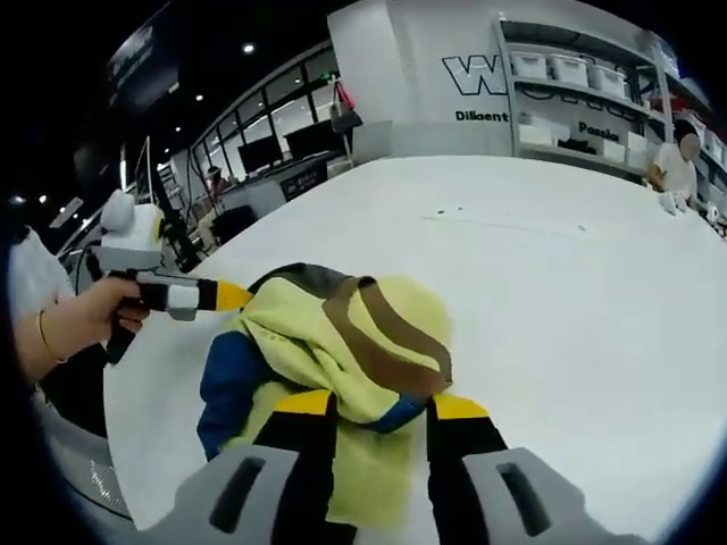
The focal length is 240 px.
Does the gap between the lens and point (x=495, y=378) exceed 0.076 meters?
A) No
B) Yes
B) Yes
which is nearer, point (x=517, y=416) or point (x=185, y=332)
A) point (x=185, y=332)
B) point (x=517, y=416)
B) point (x=517, y=416)
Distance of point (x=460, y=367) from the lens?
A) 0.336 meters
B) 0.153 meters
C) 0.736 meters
B) 0.153 meters
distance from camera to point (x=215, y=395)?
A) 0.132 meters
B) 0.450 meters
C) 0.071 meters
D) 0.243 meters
A) 0.132 meters
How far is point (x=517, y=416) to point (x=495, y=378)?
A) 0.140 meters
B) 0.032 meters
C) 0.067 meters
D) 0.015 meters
B) 0.032 meters
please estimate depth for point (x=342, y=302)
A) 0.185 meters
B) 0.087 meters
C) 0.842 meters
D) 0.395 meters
A) 0.185 meters
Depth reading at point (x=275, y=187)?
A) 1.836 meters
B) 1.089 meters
A) 1.836 meters
